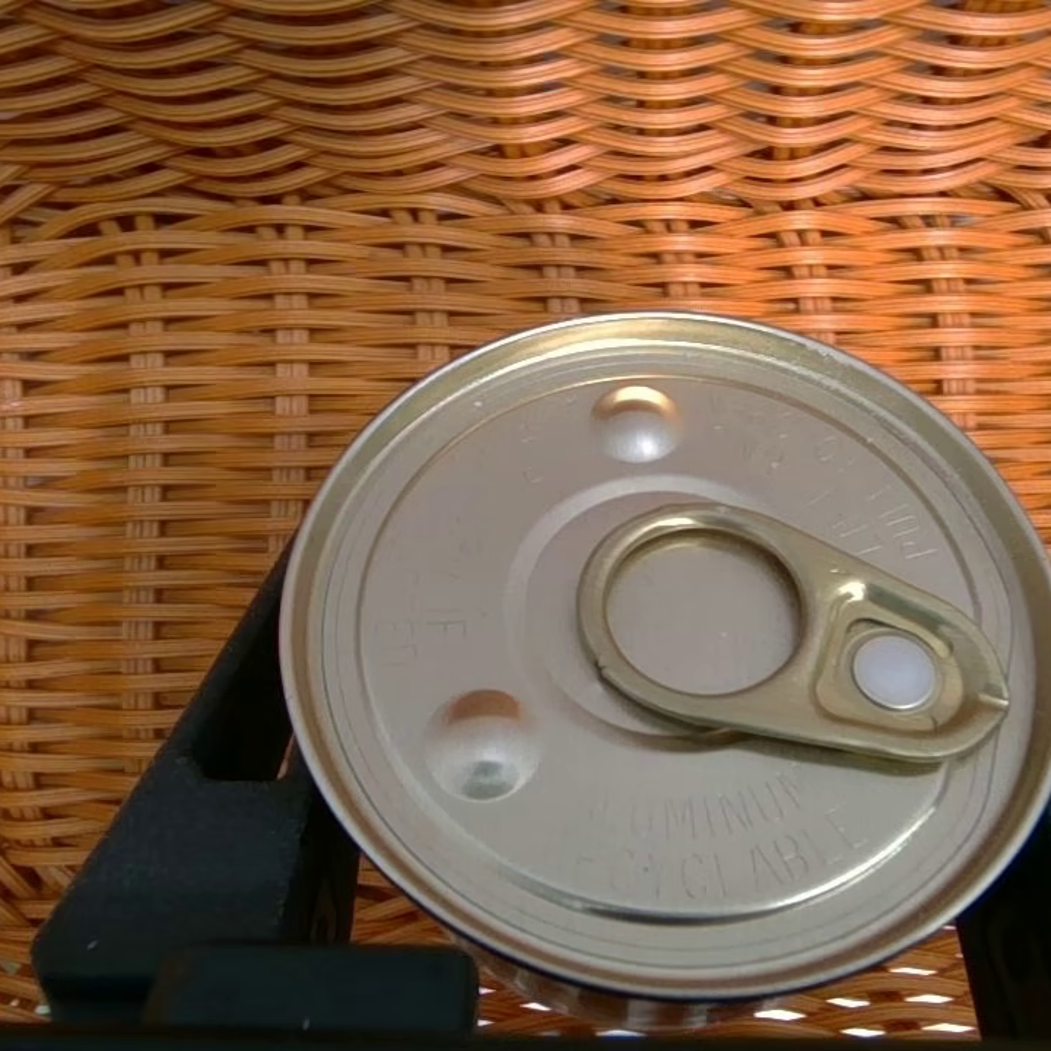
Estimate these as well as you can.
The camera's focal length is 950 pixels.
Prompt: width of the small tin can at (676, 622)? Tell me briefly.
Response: To grasp the small tin can at (676, 622), the gripper must open about 0.065 metres.

